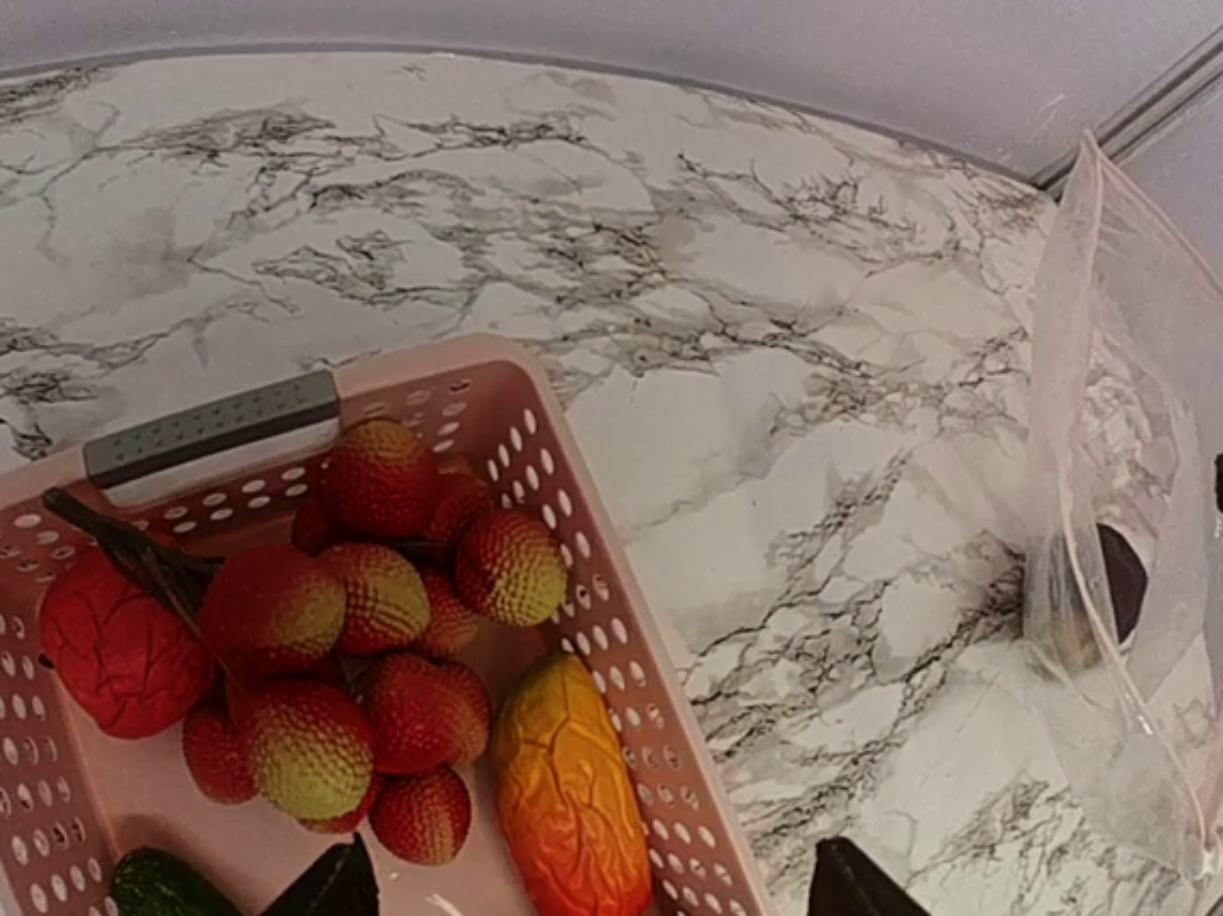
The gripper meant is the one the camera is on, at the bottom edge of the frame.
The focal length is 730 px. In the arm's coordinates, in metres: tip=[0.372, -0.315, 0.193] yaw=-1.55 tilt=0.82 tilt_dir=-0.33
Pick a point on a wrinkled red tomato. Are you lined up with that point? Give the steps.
Wrinkled red tomato: pixel (129, 661)
Spot straight below the gripper: (444, 801)
Offset right in the picture ~ -0.101 m
Offset up in the picture ~ 0.037 m
Picture right, in the arm's axes = (cos(yaw), sin(yaw)) = (cos(-1.55), sin(-1.55)) = (0.021, -1.000)
Picture up, in the arm's axes = (-sin(yaw), cos(yaw)) = (1.000, 0.021)
Move = offset right * picture right + offset up * picture up = -0.101 * (0.021, -1.000) + 0.037 * (1.000, 0.021) = (0.035, 0.102) m
New position = tip + move = (0.372, -0.315) + (0.035, 0.102) = (0.407, -0.213) m
Distance to move = sqrt(0.035**2 + 0.102**2) = 0.108 m
Lined up (within 0.02 m)? 0.108 >= 0.02, so no
